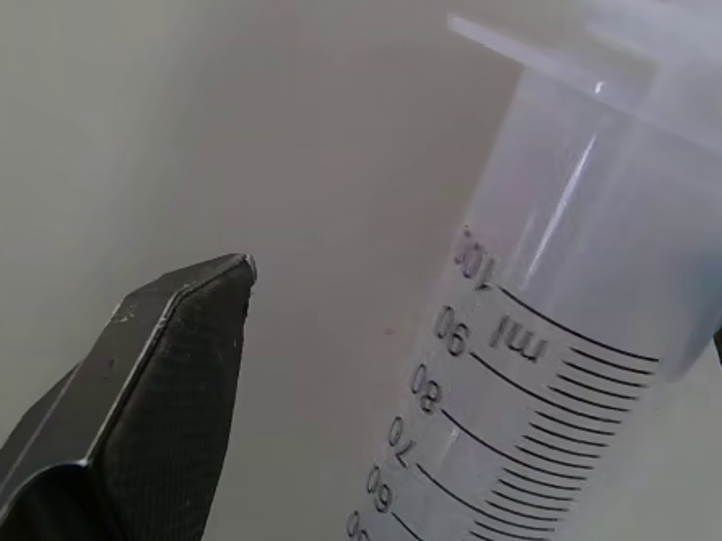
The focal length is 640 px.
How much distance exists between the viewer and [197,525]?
3.05 inches

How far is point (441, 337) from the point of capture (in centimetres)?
8.9

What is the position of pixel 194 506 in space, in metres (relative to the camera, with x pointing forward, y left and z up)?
(0.076, 0.019, -0.027)

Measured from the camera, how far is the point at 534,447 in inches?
3.41

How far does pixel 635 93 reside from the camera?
6.9 cm

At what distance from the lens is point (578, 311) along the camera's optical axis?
0.08 m

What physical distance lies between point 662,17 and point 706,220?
0.99 inches

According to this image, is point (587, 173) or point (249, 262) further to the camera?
point (249, 262)

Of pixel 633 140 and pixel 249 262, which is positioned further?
pixel 249 262

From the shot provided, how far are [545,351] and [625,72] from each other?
35 mm

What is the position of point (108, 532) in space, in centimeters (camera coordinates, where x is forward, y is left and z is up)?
(6.4, 2.4, -2.4)

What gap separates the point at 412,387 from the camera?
9.5 centimetres

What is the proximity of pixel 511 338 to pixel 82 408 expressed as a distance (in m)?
0.05

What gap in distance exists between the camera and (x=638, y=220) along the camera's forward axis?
2.83 inches

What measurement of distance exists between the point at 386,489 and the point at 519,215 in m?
0.05

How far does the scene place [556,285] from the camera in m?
0.08

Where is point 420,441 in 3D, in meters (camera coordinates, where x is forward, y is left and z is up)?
(0.095, -0.009, -0.025)

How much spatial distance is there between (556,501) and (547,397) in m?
0.02

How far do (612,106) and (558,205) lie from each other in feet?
0.04

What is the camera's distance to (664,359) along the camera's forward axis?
80mm

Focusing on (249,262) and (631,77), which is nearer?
(631,77)
